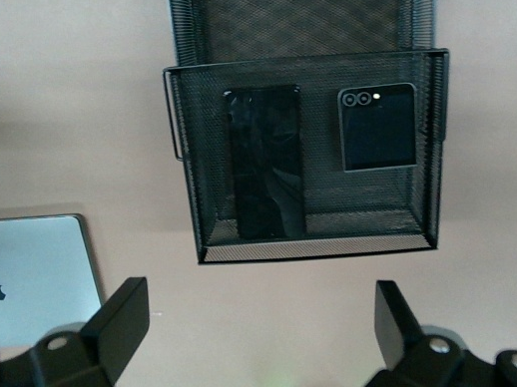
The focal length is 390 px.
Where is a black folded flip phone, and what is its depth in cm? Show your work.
Location: (377, 128)
Edge pixels: (376, 86), (382, 167)
Apparent size = √((382 − 376)² + (167 − 86)²) = 81 px
Real size ≈ 7.9 cm
Depth = focal length × real size ÷ apparent size = 390 × 7.9 ÷ 81 = 38.0 cm
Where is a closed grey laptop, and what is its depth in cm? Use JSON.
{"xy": [29, 277], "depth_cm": 56.6}
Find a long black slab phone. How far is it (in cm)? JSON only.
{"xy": [264, 163], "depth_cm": 37.7}
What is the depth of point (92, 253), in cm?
56.1
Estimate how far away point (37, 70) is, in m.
0.49
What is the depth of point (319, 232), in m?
0.42
